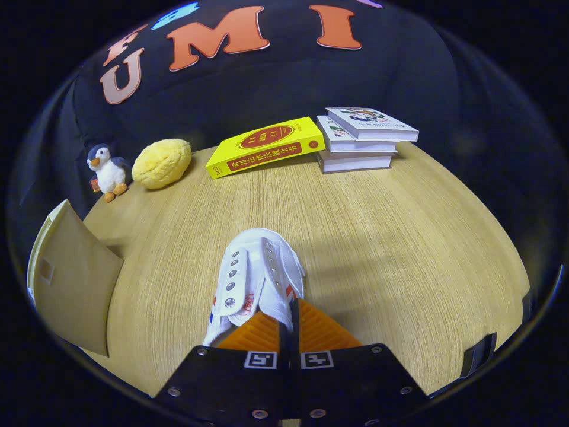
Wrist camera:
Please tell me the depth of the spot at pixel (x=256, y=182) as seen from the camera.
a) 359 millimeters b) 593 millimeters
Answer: a
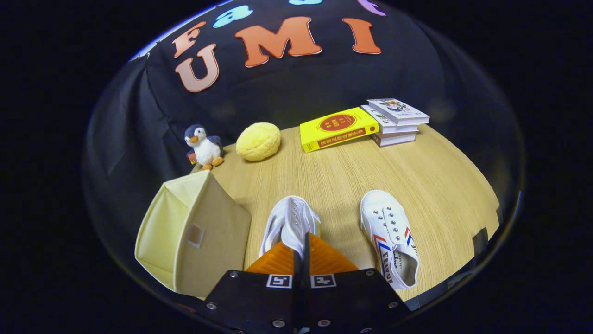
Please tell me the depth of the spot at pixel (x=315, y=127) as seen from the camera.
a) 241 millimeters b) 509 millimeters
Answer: b
